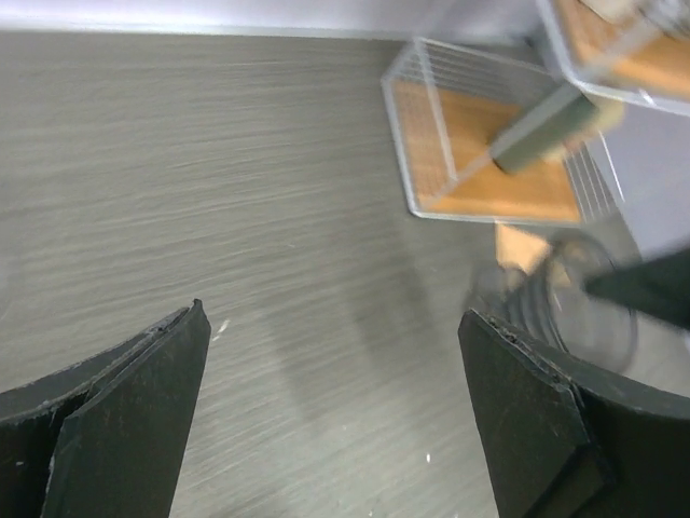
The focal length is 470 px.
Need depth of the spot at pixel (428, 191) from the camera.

I'd say 57.4 centimetres.

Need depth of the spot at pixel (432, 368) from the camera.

I'd say 50.3 centimetres.

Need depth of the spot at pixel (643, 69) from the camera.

I'd say 40.4 centimetres.

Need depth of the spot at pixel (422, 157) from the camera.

I'd say 59.0 centimetres.

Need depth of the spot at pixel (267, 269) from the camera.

I'd say 46.1 centimetres.

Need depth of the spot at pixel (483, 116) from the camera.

I'd say 67.2 centimetres.

